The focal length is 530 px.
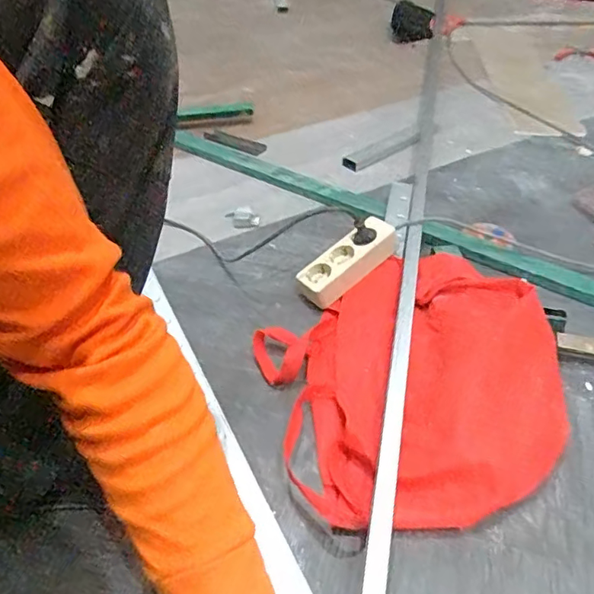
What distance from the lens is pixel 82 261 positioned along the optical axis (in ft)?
0.953

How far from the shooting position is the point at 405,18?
2053 mm

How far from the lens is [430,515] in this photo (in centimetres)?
52.5

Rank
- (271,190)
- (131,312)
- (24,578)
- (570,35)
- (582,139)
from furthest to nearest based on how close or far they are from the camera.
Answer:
(570,35), (582,139), (271,190), (24,578), (131,312)

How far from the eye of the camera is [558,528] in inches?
20.86

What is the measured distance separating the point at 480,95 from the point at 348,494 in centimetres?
122.9

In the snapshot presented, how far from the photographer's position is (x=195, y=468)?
305mm

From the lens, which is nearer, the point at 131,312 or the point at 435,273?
the point at 131,312

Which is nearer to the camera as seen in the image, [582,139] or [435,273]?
[435,273]

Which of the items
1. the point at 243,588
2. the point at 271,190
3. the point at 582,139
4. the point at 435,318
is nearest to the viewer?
the point at 243,588

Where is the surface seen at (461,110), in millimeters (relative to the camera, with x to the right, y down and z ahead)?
(449, -507, 1431)

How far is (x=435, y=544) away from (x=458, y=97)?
4.125 feet

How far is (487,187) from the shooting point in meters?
1.048

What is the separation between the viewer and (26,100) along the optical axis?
286 mm

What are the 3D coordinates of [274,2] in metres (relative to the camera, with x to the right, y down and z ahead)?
(-0.092, -1.210, 2.162)

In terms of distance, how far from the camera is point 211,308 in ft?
2.556

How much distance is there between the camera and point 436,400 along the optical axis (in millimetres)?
594

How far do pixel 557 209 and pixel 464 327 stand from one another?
0.489 meters

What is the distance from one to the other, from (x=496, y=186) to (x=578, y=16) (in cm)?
127.3

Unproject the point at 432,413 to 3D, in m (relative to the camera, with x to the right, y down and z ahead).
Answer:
(0.151, 0.130, 0.588)

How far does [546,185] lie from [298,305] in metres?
0.629

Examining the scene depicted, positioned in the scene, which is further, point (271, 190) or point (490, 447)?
point (271, 190)

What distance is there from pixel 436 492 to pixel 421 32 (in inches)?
78.43
